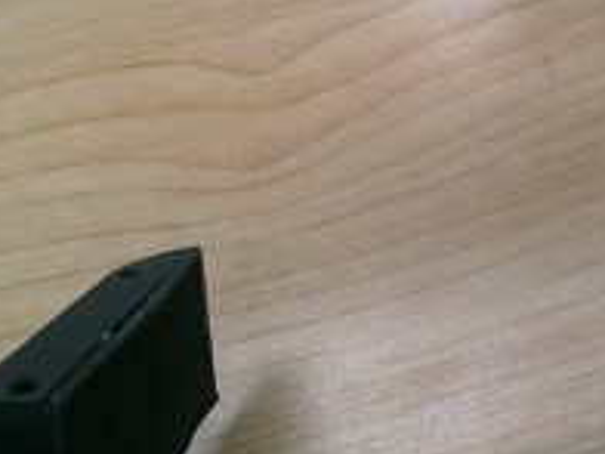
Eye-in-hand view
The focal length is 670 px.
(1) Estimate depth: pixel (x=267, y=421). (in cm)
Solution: 10.8 cm
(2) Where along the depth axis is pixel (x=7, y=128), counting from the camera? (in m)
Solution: 0.157 m
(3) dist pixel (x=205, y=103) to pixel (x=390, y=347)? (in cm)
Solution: 6.9 cm
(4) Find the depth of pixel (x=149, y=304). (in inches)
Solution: 3.2 in
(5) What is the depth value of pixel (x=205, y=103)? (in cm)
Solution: 14.7 cm
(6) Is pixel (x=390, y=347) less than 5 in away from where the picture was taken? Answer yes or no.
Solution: yes
